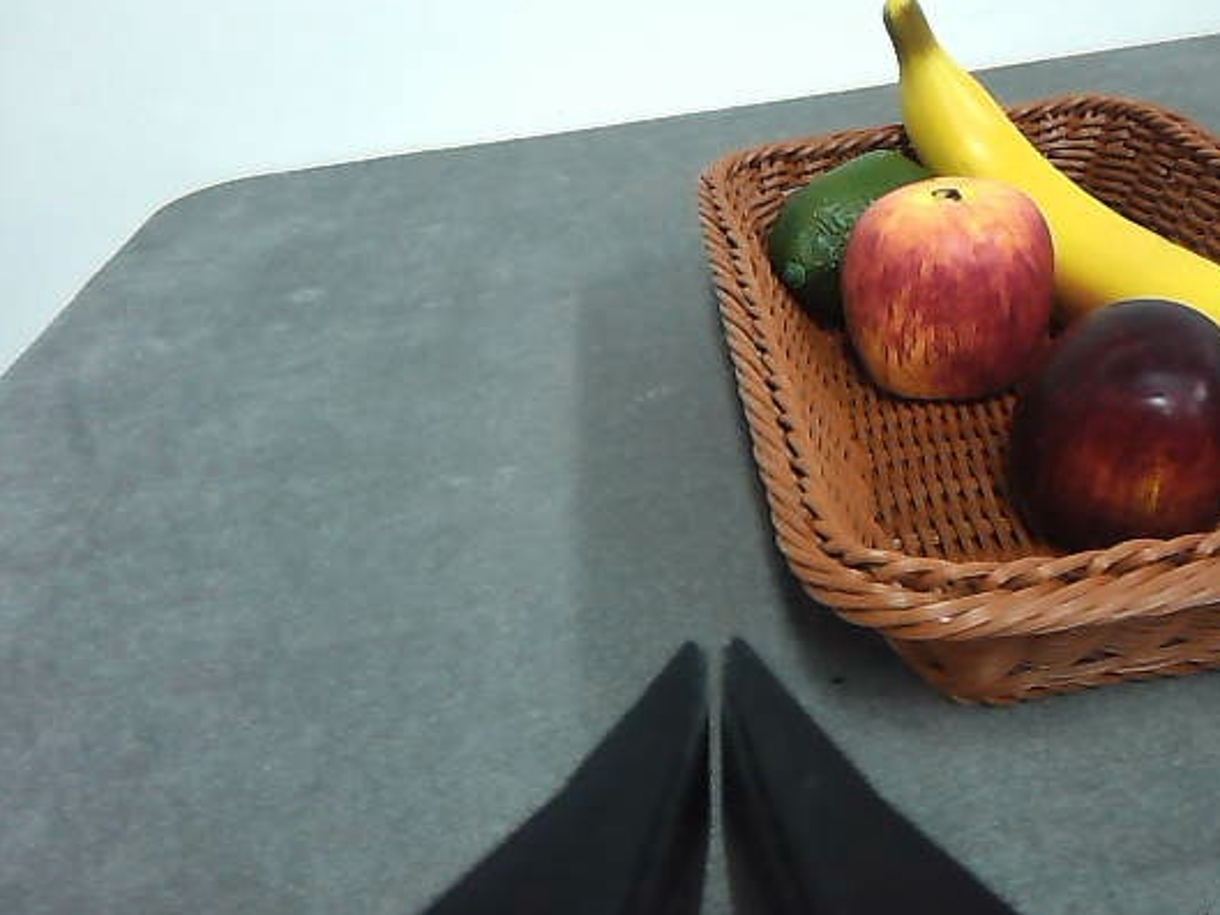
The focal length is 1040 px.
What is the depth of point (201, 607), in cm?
32.8
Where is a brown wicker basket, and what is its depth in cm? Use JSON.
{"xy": [900, 533], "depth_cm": 30.5}
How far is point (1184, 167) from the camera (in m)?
0.396
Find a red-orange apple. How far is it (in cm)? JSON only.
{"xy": [946, 263], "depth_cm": 32.0}
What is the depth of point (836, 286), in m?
0.384
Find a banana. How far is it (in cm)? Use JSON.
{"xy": [1110, 259], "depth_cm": 35.0}
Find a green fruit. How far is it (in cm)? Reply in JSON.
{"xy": [808, 236], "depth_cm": 38.5}
